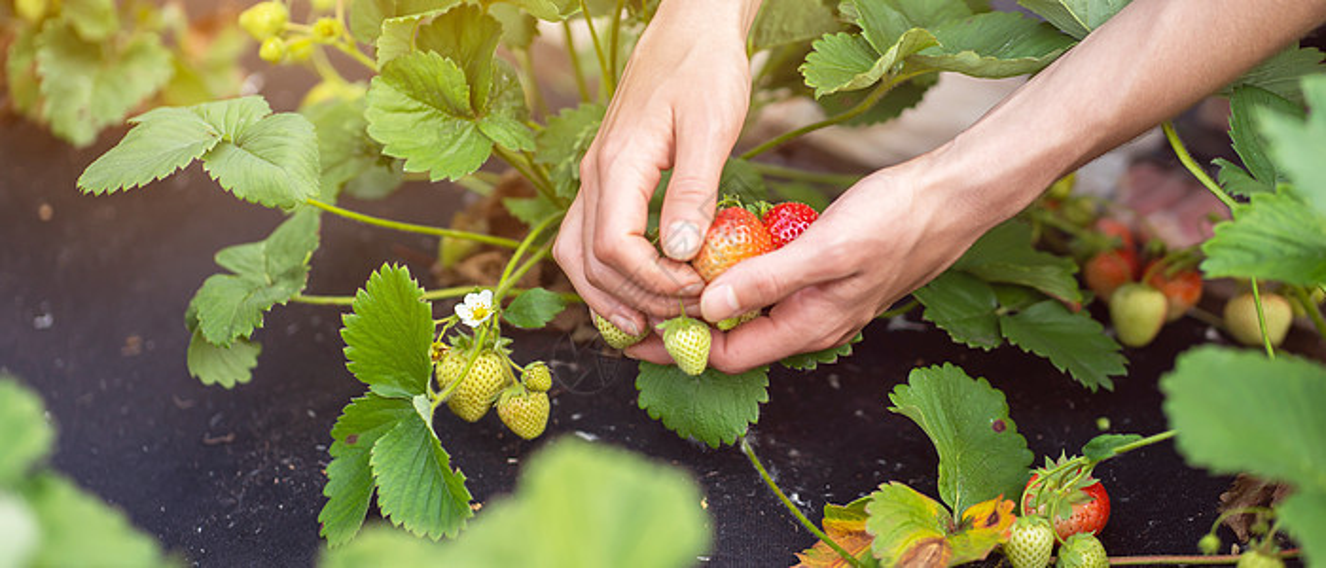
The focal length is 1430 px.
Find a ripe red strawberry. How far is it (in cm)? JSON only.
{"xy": [730, 241], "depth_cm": 66.2}
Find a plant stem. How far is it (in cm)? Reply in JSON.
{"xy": [413, 226], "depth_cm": 78.9}
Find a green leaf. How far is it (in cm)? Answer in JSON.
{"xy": [993, 46], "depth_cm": 73.3}
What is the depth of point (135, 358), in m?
0.859
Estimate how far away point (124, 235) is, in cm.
97.0
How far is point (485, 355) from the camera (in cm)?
70.0
